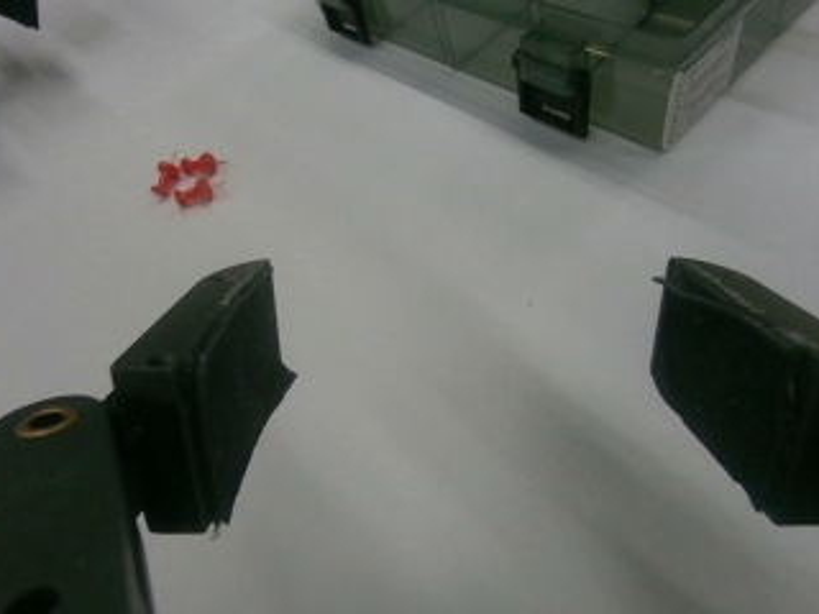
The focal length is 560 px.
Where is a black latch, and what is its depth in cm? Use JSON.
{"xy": [548, 57], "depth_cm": 16.8}
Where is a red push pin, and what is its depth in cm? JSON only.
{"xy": [195, 167], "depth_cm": 23.1}
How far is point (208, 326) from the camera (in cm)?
7.6
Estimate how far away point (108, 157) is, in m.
0.256
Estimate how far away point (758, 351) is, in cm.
7.6
